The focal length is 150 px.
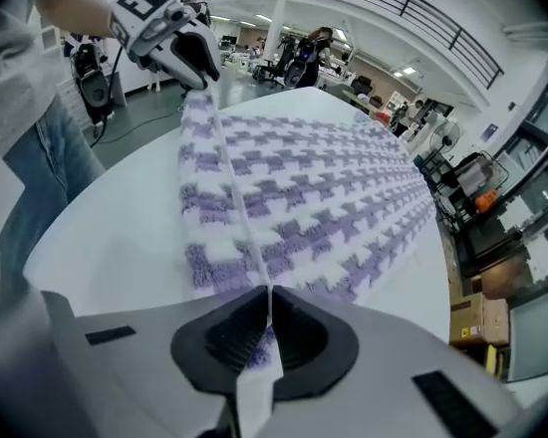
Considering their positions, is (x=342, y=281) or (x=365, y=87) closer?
(x=342, y=281)

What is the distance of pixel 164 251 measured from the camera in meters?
0.112

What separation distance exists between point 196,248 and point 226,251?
0.086 feet

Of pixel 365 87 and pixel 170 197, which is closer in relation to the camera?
pixel 170 197

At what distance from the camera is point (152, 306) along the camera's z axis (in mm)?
89

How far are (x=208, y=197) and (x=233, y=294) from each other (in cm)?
9.2

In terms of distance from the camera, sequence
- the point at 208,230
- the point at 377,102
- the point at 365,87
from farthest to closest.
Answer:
the point at 377,102
the point at 365,87
the point at 208,230

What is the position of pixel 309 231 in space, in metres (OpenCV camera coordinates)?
(0.036, 0.013, 0.150)

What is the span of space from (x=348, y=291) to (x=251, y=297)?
10.4cm

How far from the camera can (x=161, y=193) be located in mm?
134

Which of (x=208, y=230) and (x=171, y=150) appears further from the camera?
(x=171, y=150)

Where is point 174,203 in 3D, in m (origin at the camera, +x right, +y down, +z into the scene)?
(-0.099, -0.015, 0.134)

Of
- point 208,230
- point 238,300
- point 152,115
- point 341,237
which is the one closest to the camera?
point 238,300

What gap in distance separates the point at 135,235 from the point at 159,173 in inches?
3.02

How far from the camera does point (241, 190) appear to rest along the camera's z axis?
151mm

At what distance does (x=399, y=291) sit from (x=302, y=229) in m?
0.156

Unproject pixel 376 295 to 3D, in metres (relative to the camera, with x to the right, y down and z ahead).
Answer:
(0.118, 0.089, 0.147)

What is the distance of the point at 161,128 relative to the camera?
160.4 centimetres

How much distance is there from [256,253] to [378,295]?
149mm

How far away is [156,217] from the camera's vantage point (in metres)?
0.122

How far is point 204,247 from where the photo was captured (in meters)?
0.122

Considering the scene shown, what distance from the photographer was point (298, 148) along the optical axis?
0.213 m

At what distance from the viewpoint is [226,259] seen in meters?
0.123
